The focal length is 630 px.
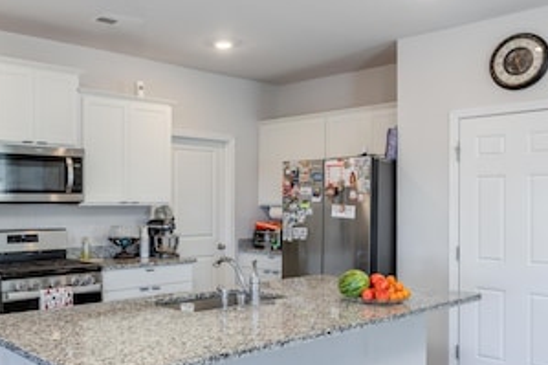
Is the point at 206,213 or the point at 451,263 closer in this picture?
the point at 451,263

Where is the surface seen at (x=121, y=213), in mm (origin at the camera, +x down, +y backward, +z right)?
(268, -5281, -1309)

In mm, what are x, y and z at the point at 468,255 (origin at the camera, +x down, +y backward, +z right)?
(538, -4631, 1360)

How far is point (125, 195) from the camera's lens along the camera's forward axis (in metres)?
4.99

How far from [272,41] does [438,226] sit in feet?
6.20

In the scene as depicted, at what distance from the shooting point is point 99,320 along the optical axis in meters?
2.40

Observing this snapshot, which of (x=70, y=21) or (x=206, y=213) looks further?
(x=206, y=213)

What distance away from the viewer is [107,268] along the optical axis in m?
4.40

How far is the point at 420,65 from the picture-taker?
4948 mm

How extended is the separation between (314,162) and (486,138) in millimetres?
1292

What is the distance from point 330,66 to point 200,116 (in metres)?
1.26

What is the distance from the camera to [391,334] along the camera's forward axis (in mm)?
3270

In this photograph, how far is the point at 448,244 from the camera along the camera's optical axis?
4.75 metres

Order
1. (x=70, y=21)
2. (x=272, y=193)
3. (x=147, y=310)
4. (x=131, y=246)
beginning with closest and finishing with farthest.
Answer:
(x=147, y=310) → (x=70, y=21) → (x=131, y=246) → (x=272, y=193)

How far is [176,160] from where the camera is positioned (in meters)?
5.86

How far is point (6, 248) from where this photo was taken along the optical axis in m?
4.39

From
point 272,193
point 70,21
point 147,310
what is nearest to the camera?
point 147,310

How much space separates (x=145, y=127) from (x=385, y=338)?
9.16 ft

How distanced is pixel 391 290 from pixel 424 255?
6.35 ft

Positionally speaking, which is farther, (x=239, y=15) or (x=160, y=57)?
(x=160, y=57)

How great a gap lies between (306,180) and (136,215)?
1.49 metres

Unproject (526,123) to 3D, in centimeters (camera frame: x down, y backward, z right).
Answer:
(-36, -441, 162)

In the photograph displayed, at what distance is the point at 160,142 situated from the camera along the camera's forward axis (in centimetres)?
524
